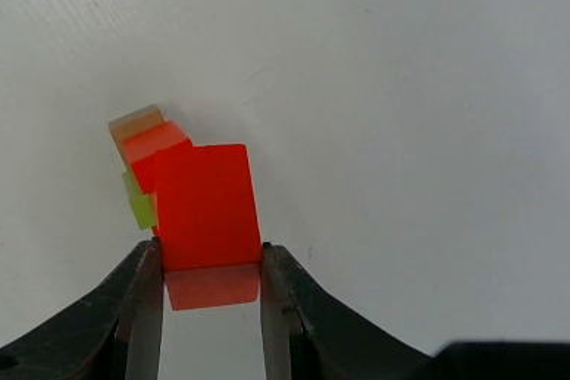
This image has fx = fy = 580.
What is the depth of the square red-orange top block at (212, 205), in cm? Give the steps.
Real size ≈ 2.6 cm
Edges: (158, 211), (254, 201)
Apparent size = √((254 - 158)² + (211 - 201)²) = 97 px
Depth = focal length × real size / apparent size = 580 × 2.6 / 97 = 15.5 cm
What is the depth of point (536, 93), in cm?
31.7
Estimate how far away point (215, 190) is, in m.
0.156
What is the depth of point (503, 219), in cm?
33.0
